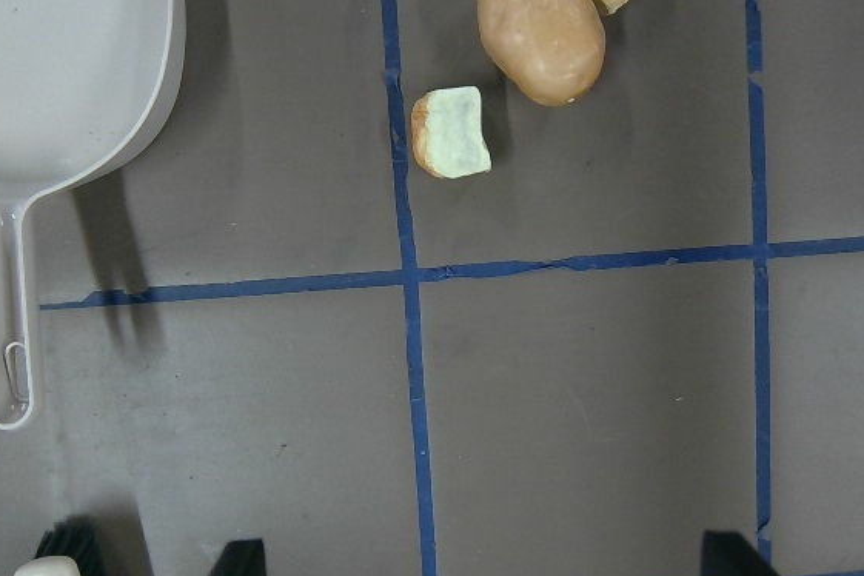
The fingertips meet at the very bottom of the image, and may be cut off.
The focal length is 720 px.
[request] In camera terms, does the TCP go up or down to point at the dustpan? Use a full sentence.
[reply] In the camera picture, the jaws need to travel toward the dustpan by going up.
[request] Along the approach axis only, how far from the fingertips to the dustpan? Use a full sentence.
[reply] The fingertips would draw even with the dustpan after a forward move of 12.4 inches.
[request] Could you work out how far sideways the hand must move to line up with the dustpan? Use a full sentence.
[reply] In the left-right direction, the dustpan is displaced from the claw by 9.7 inches left.
